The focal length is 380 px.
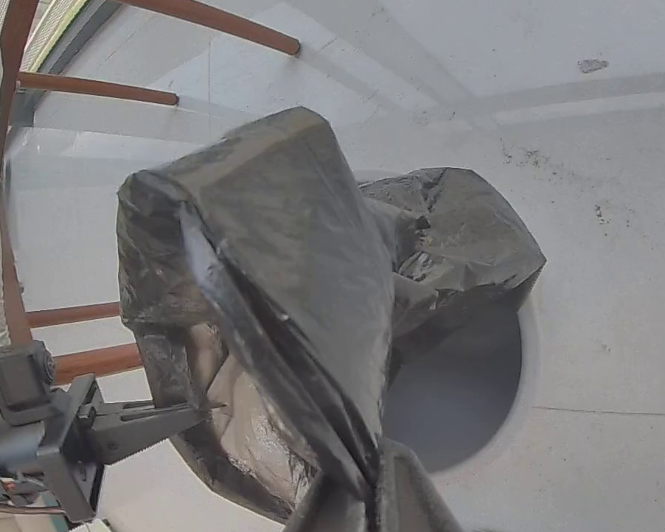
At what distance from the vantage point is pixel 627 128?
12.50 inches

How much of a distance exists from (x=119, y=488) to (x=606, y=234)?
170.1cm

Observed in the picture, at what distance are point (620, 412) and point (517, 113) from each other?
1.210 feet

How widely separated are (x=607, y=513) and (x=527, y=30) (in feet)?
1.988

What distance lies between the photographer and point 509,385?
1.407 ft

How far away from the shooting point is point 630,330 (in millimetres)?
340

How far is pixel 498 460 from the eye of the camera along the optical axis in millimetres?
445

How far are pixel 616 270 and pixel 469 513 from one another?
39.4 centimetres

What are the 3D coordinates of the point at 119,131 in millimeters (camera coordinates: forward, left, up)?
(922, 571, 347)

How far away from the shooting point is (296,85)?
1.849ft

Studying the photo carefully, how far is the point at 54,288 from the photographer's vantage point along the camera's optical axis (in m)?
1.375

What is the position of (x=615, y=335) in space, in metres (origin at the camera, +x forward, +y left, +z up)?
(0.350, -0.309, -0.080)

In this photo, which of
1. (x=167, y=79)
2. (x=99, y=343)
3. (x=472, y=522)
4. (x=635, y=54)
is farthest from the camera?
(x=99, y=343)

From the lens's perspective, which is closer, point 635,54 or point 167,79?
point 635,54

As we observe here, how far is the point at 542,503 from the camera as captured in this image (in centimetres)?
41.2

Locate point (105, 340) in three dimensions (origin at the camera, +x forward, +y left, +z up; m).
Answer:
(1.119, 0.715, -0.235)

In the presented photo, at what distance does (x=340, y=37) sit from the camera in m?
0.508

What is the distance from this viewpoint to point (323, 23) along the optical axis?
0.524 metres

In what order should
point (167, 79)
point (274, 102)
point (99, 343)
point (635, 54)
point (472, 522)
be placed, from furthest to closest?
point (99, 343), point (167, 79), point (274, 102), point (472, 522), point (635, 54)

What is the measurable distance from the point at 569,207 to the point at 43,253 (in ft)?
5.977

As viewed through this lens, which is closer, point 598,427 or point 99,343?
point 598,427

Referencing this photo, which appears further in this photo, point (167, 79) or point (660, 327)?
point (167, 79)

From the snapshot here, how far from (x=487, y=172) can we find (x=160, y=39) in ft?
2.672
